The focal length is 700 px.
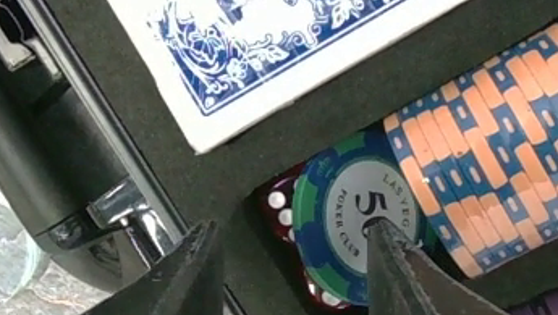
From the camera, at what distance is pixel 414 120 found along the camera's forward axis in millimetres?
139

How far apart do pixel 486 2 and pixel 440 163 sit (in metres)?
0.034

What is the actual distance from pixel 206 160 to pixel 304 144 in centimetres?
2.2

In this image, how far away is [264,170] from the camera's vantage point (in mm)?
154

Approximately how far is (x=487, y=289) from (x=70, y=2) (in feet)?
0.361

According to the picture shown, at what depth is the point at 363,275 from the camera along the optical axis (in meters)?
0.156

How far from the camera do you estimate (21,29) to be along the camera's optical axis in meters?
0.156

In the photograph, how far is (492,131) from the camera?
130 millimetres

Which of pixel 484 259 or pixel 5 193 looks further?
pixel 5 193

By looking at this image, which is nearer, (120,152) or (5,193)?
(120,152)

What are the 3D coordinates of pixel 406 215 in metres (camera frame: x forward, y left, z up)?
(0.149, -0.028, -0.012)

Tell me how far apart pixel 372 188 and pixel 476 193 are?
1.02 inches

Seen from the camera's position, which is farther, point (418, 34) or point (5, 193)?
point (5, 193)

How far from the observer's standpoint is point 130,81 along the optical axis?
0.153 metres

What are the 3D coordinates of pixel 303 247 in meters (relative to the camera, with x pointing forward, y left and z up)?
(0.156, -0.006, -0.020)

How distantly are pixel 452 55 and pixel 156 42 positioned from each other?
61 mm

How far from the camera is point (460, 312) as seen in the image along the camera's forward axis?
92mm

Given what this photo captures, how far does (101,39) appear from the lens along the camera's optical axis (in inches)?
5.99

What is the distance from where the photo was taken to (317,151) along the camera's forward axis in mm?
151

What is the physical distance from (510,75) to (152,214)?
0.278 feet

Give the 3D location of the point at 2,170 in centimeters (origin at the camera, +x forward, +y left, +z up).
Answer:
(19.9, 7.7, -0.4)
